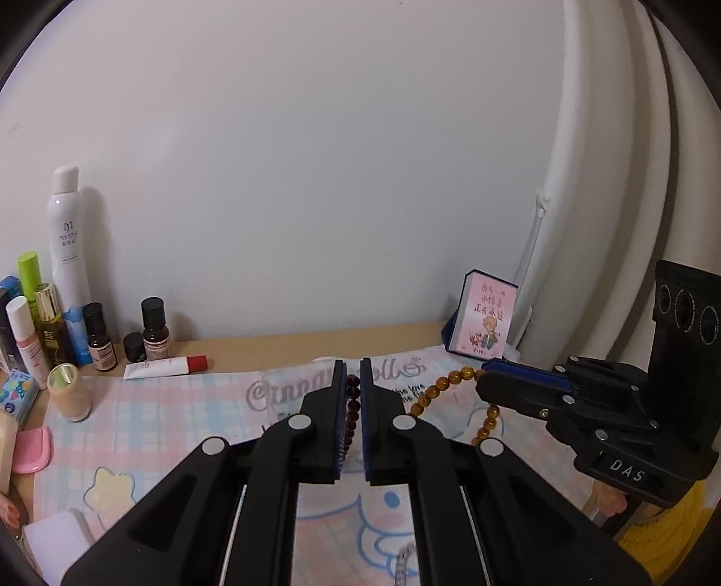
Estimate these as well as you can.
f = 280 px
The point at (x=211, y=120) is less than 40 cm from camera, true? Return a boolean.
true

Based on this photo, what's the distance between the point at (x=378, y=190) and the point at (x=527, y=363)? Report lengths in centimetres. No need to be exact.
59 cm

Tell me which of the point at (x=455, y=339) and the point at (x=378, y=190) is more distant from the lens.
the point at (x=455, y=339)

